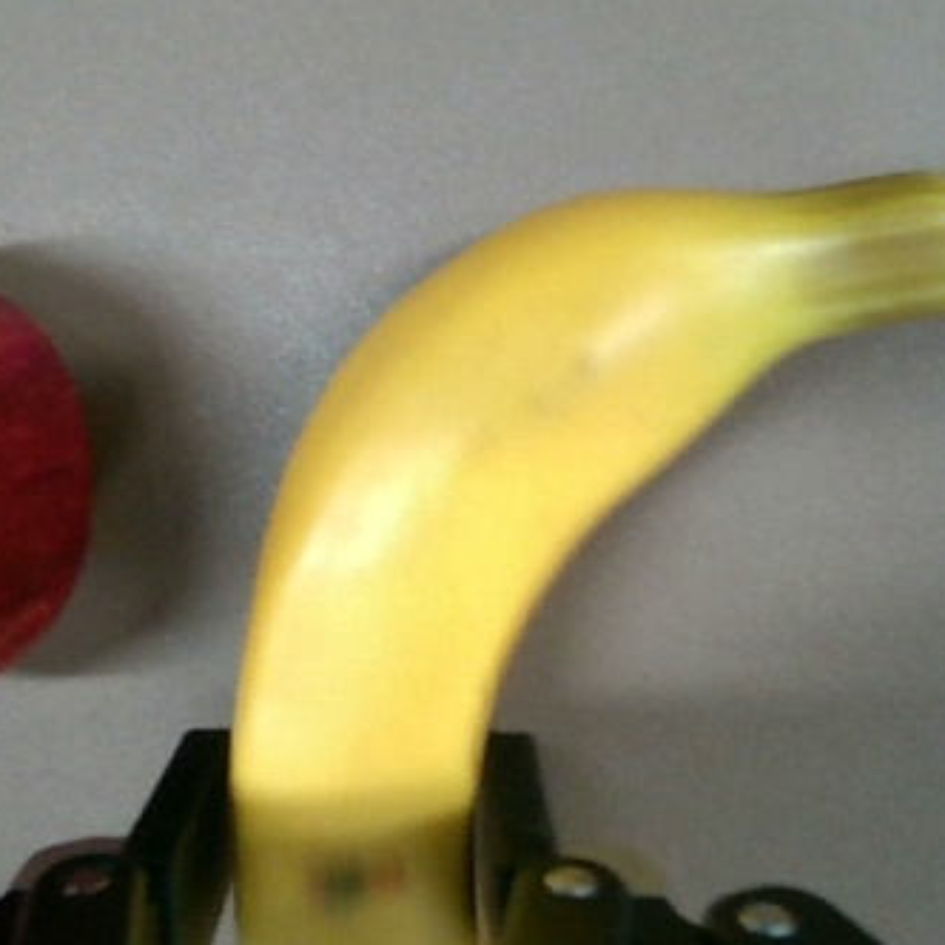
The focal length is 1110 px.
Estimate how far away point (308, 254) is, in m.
0.168
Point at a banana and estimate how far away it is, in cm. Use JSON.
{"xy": [545, 374], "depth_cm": 12.8}
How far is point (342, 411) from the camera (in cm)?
13.6
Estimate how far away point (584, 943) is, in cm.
10.5
